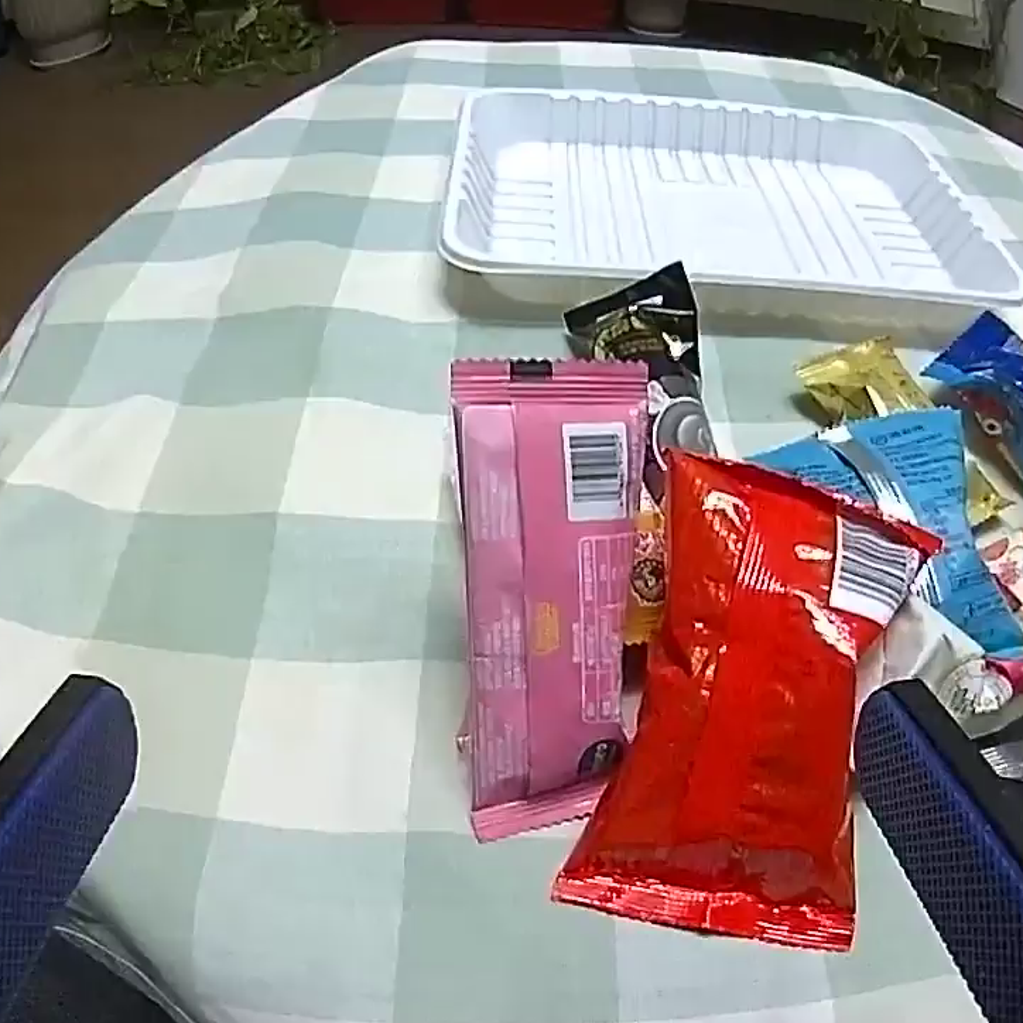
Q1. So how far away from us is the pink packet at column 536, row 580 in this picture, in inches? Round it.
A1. 8 in.

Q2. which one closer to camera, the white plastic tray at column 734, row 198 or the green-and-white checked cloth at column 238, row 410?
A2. The green-and-white checked cloth.

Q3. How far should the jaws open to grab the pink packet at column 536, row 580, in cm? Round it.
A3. 4 cm.

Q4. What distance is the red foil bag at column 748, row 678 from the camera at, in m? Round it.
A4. 0.20 m.

